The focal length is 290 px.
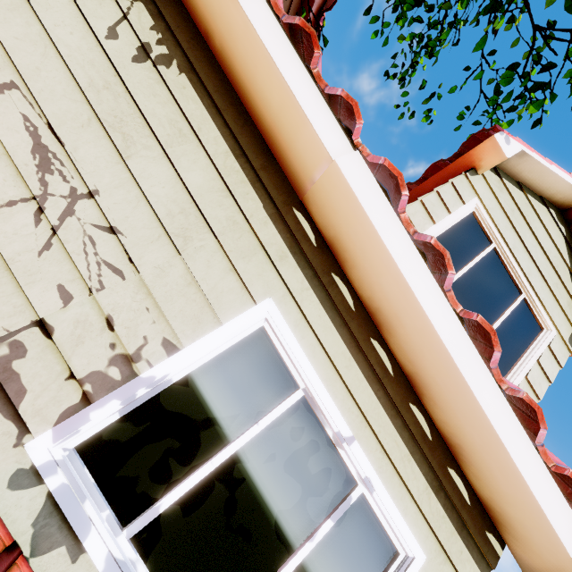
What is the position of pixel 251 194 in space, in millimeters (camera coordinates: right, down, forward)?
(-239, -637, 1987)

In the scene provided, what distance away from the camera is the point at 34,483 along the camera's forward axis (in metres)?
1.30

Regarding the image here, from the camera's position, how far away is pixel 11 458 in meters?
1.29

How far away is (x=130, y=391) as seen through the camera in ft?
4.90

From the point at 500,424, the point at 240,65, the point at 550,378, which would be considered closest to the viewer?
the point at 500,424

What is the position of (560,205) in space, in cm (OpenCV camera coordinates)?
(319, -94, 332)

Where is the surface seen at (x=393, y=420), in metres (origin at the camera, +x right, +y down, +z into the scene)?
(0.76, 0.95, 2.02)

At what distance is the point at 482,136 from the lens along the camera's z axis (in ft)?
9.83

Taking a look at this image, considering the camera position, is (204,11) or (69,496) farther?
(204,11)

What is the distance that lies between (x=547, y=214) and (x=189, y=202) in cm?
387

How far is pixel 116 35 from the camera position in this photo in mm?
1877

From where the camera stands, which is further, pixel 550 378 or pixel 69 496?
pixel 550 378

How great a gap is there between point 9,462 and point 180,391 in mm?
755

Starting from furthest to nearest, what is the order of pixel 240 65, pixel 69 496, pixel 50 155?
pixel 240 65 > pixel 50 155 > pixel 69 496

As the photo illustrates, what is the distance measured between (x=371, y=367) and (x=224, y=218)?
4.77 feet

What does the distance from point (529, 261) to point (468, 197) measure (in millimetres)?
956

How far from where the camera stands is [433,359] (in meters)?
1.82

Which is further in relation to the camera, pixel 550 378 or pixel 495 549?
pixel 550 378

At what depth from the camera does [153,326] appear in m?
1.60

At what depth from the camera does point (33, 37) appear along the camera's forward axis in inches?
66.7

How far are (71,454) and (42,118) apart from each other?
182 cm

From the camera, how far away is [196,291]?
68.0 inches

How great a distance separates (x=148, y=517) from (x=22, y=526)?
0.51 metres
